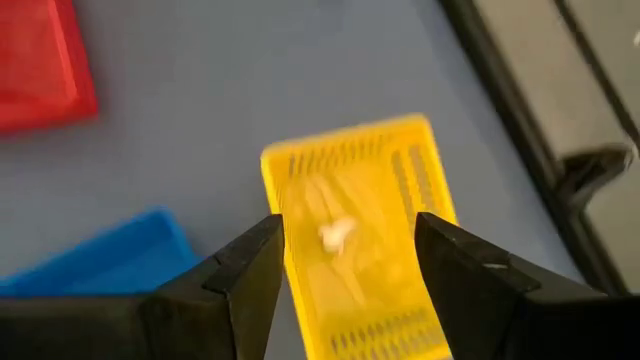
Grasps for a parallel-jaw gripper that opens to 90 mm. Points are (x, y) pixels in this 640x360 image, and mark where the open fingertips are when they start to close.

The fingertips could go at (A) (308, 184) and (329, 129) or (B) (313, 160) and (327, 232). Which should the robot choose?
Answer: A

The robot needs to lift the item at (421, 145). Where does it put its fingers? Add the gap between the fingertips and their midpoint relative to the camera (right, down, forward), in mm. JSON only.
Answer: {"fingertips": [[332, 129], [344, 173]], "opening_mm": 33, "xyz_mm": [14, -19, 235]}

